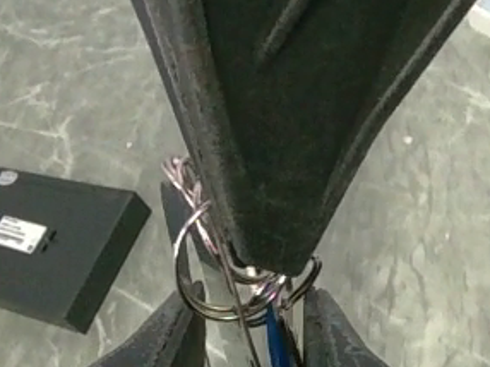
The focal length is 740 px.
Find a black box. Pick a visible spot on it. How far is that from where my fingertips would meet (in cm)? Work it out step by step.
Where the fingertips would meet: pixel (257, 301), depth ≈ 14.9 cm
Black box: pixel (29, 247), depth ≈ 51.7 cm
Ahead = object depth - fingertip depth = 51.7 - 14.9 = 36.8 cm
Right of the fingertips ≈ -17.4 cm
Down from the fingertips ≈ 0.6 cm
Straight-line distance = √(ahead² + right² + down²) = √(36.8² + (-17.4)² + 0.6²) = 40.7 cm
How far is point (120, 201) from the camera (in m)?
0.509
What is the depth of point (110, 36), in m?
0.663
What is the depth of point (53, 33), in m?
0.697
